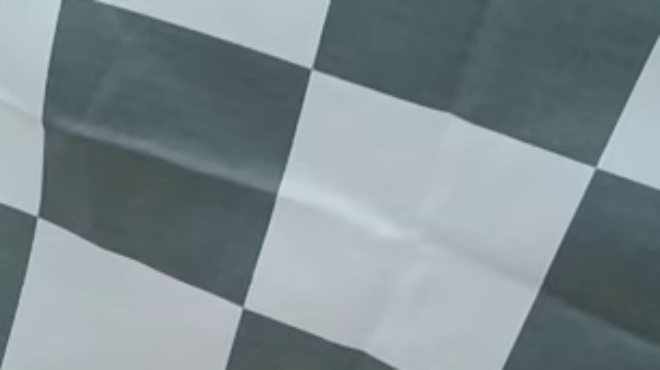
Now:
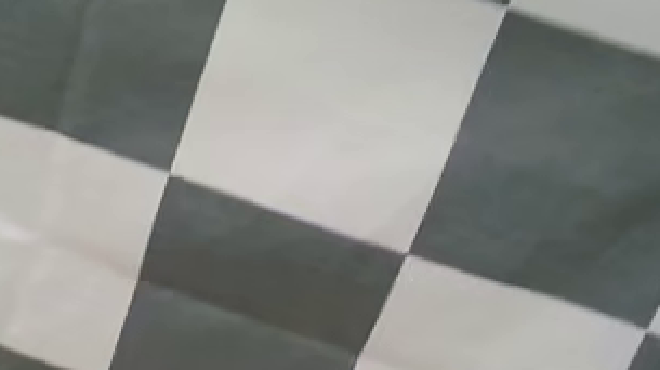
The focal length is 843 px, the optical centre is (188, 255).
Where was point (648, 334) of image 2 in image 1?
out of view
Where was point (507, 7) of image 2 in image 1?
out of view
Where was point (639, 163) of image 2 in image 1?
out of view
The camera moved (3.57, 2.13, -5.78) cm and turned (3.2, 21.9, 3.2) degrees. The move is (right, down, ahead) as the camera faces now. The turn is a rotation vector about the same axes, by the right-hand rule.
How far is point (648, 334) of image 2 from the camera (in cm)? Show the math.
In image 1: out of view, so can't triangulate
Depth by eye ≈ 47.5 cm
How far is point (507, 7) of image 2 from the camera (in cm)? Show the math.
In image 1: out of view, so can't triangulate
Depth by eye ≈ 41.0 cm
